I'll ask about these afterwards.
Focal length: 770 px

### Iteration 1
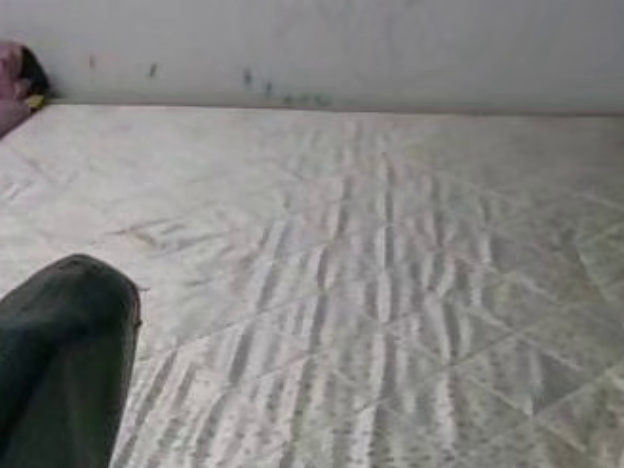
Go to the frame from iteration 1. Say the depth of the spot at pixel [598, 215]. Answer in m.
1.03 m
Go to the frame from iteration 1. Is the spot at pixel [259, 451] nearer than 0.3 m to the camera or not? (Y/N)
N

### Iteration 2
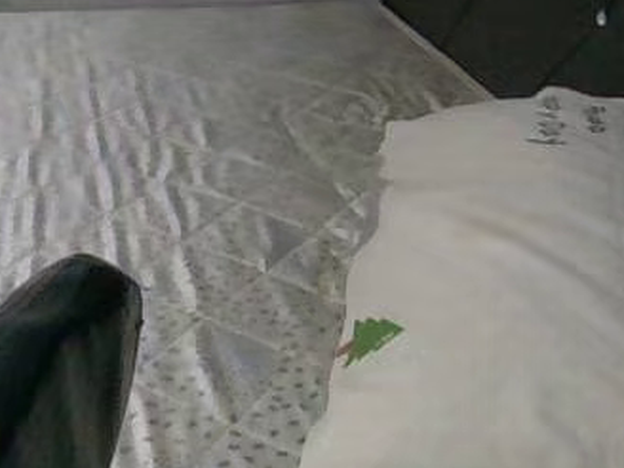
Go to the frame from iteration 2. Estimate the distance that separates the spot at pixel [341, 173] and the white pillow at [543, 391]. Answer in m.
0.53 m

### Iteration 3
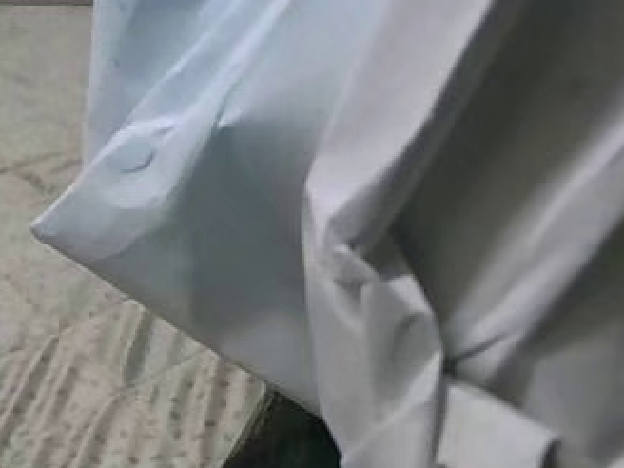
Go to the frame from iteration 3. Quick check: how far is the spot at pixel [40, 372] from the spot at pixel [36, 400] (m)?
0.03 m

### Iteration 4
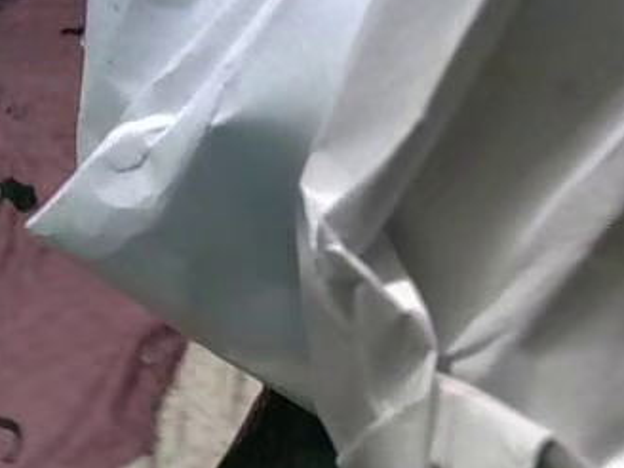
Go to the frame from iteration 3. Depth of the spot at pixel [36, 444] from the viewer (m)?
0.53 m
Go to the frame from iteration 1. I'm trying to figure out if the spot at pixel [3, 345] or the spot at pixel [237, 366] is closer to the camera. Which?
the spot at pixel [3, 345]
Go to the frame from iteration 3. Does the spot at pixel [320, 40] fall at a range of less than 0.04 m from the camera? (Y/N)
N
